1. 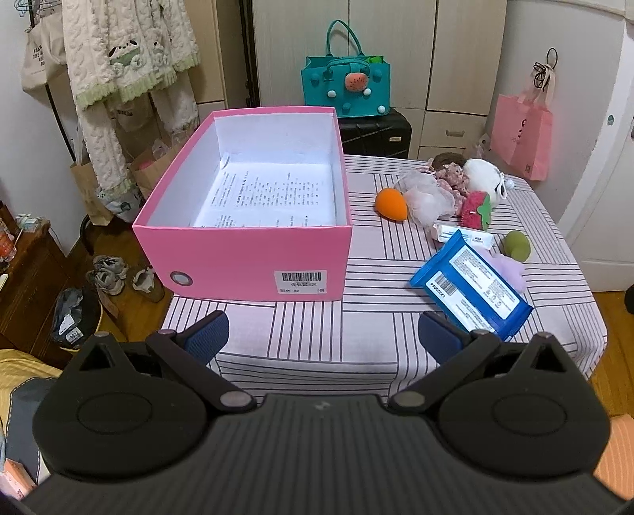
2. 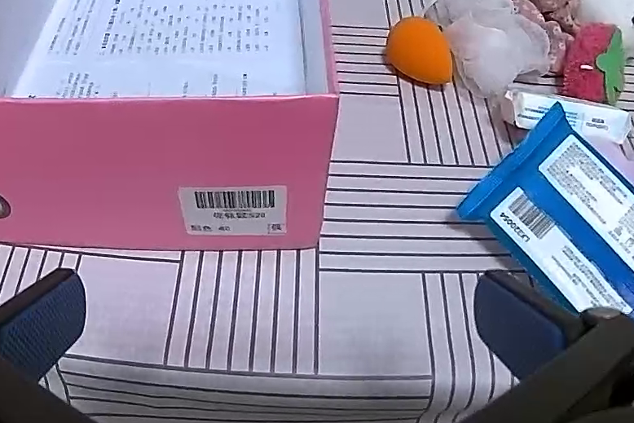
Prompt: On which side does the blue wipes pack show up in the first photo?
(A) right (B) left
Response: (A) right

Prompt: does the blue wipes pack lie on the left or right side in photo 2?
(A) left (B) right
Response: (B) right

